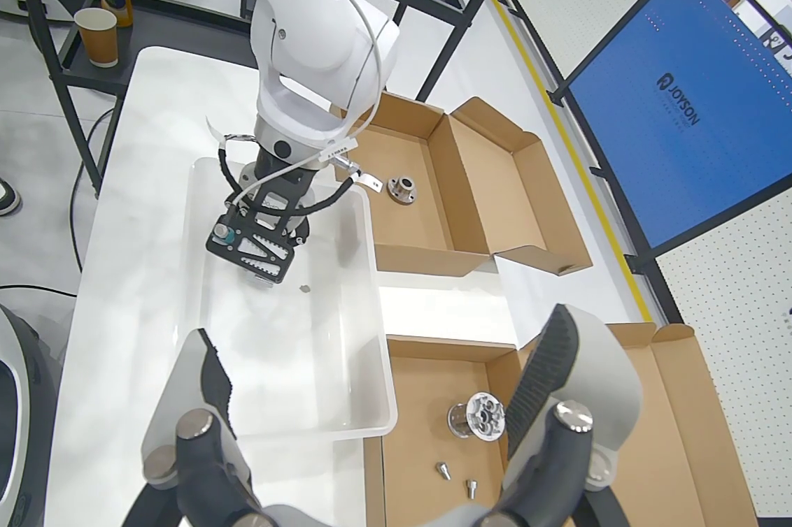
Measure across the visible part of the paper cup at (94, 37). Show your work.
Real span ≈ 5.4 cm
Opposite edges: (81, 38), (116, 37)
Apparent span = √((116 − 81)² + (38 − 37)²) = 35 px
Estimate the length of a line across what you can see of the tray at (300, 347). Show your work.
Real span ≈ 21.4 cm
Opposite edges: (182, 312), (377, 285)
Apparent span = √((377 − 182)² + (312 − 285)²) = 197 px
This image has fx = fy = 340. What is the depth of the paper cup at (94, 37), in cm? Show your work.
Distance = focal length × real span / apparent span = 340 × 5.4 / 35 = 52.5 cm
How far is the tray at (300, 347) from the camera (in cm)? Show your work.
Distance = focal length × real span / apparent span = 340 × 21.4 / 197 = 36.9 cm
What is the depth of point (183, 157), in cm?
41.9
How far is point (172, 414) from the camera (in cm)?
8.4
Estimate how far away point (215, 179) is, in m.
0.372
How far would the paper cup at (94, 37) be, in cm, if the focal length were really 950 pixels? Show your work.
Distance = focal length × real span / apparent span = 950 × 5.4 / 35 = 146.6 cm
